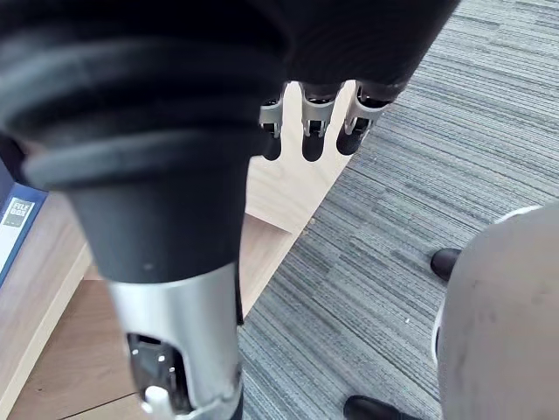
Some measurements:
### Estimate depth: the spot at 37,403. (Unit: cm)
35.6 centimetres

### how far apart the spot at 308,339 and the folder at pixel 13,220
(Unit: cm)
57.3 centimetres

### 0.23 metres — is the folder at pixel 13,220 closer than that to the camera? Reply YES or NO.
NO

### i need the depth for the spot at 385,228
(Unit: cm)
59.5 centimetres

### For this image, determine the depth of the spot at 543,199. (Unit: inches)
18.9 inches

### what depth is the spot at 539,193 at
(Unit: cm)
48.5 centimetres

